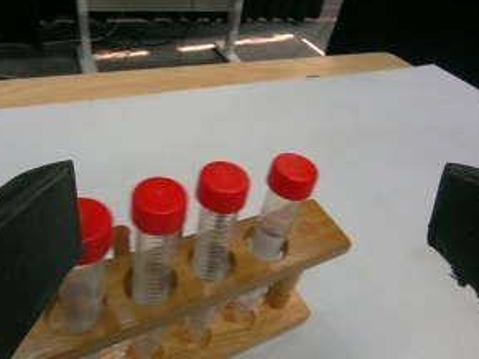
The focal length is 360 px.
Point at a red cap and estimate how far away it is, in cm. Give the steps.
Position in the image: (158, 200)
Edge pixels: (159, 177), (159, 234)
Apparent size = 234 - 177 = 57 px
Real size: about 2.2 cm
Depth = focal length * real size / apparent size = 360 * 2.2 / 57 = 13.9 cm
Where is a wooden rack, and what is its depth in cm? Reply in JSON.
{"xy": [318, 241], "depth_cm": 18.6}
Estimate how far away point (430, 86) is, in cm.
57.4
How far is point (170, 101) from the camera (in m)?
0.42
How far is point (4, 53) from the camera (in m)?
1.69
